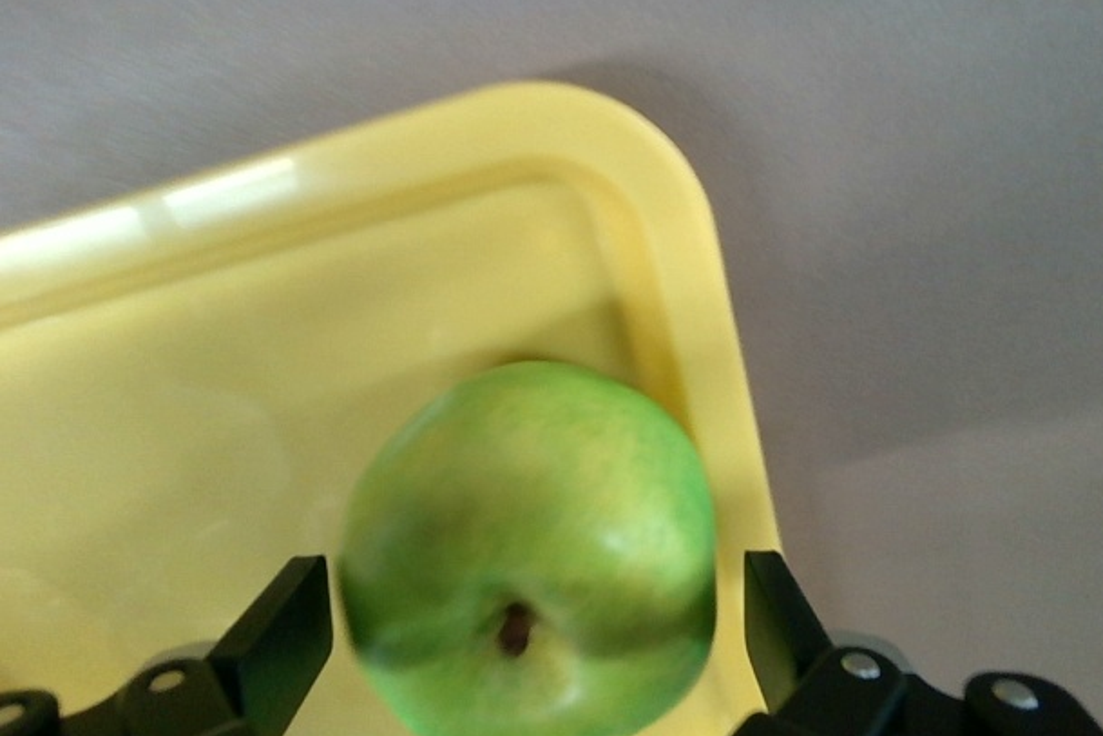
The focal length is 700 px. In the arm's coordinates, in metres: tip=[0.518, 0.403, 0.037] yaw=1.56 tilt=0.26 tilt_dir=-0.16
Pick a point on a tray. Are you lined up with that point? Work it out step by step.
Tray: pixel (220, 336)
Going straight down, the gripper lands at: (537, 566)
Gap right in the picture ≈ -0.082 m
Gap up in the picture ≈ 0.046 m
Picture right, in the arm's axes = (cos(yaw), sin(yaw)) = (cos(1.56), sin(1.56)) = (0.011, 1.000)
Picture up, in the arm's axes = (-sin(yaw), cos(yaw)) = (-1.000, 0.011)
Move = gap right × picture right + gap up × picture up = -0.082 × (0.011, 1.000) + 0.046 × (-1.000, 0.011) = (-0.047, -0.081) m
Goal = tip + move = (0.518, 0.403) + (-0.047, -0.081) = (0.471, 0.322) m
Distance to move = √((-0.047)² + (-0.081)²) = 0.094 m
Lined up (within 0.02 m)? 0.094 ≥ 0.02, so no
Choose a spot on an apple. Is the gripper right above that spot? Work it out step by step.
Apple: pixel (529, 553)
Going straight down, the gripper lands at: (537, 566)
Gap right in the picture ≈ 0.002 m
Gap up in the picture ≈ 0.027 m
Picture right, in the arm's axes = (cos(yaw), sin(yaw)) = (cos(1.56), sin(1.56)) = (0.011, 1.000)
Picture up, in the arm's axes = (-sin(yaw), cos(yaw)) = (-1.000, 0.011)
Move = gap right × picture right + gap up × picture up = 0.002 × (0.011, 1.000) + 0.027 × (-1.000, 0.011) = (-0.027, 0.002) m
Goal = tip + move = (0.518, 0.403) + (-0.027, 0.002) = (0.491, 0.405) m
Distance to move = √((-0.027)² + 0.002²) = 0.027 m
Lined up (within 0.02 m)? 0.027 ≥ 0.02, so no
